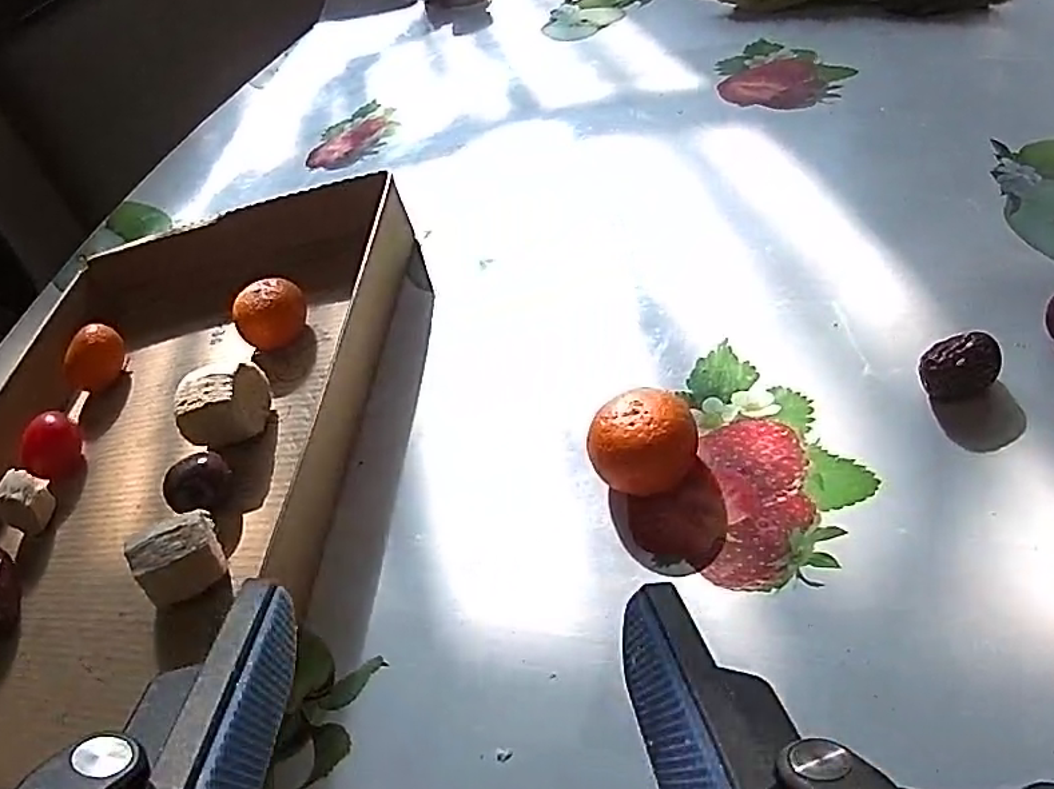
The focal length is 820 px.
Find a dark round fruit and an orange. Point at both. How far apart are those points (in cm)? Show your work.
Dark round fruit: pixel (959, 365), depth ≈ 20.8 cm
Orange: pixel (640, 443), depth ≈ 22.7 cm
Gap in the image plane ≈ 9.9 cm
Depth gap = 22.7 − 20.8 = 1.9 cm
Total distance = √(gap in the image plane² + depth gap²) = √(9.9² + 1.9²) = 10.1 cm
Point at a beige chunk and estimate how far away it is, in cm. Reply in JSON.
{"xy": [172, 558], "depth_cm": 25.8}
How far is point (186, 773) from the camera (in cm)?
7.2
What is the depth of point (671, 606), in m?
0.106
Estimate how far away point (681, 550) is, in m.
0.223
